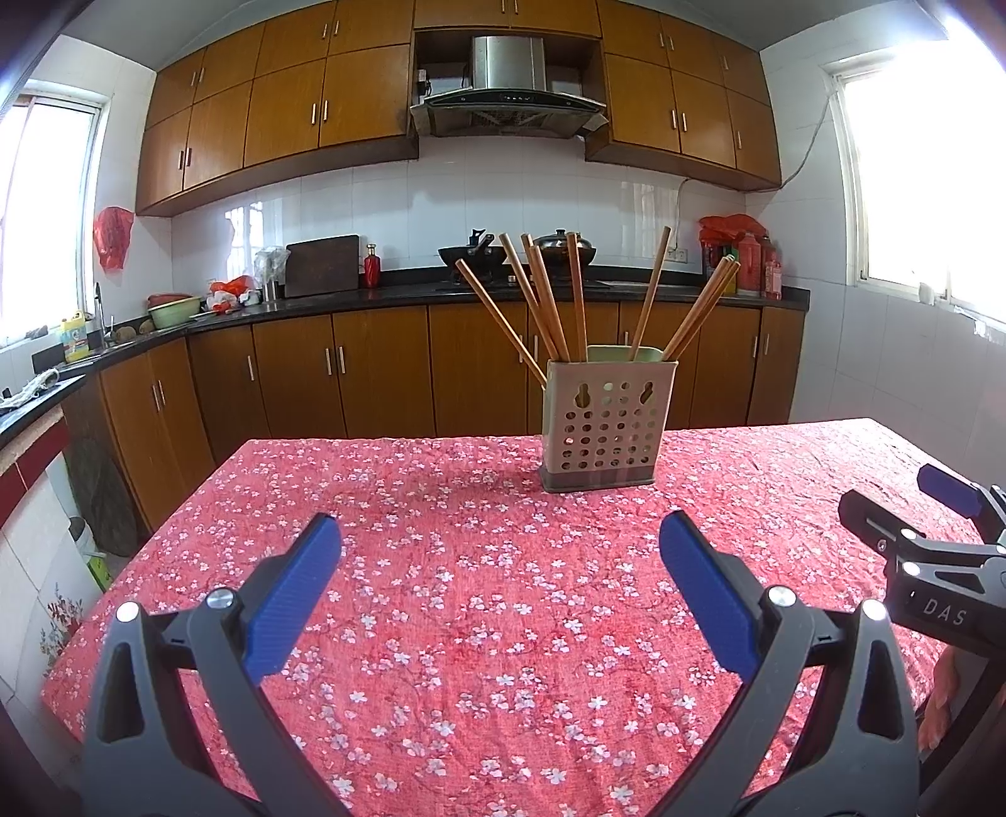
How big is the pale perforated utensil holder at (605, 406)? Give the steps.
True size ≈ 15.7 cm
Edge pixels: (603, 488), (612, 345)
Size in pixels = √((612 - 603)² + (488 - 345)²) = 143 px
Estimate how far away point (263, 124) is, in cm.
117.8
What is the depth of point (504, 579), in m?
0.29
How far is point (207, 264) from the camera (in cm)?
170.1
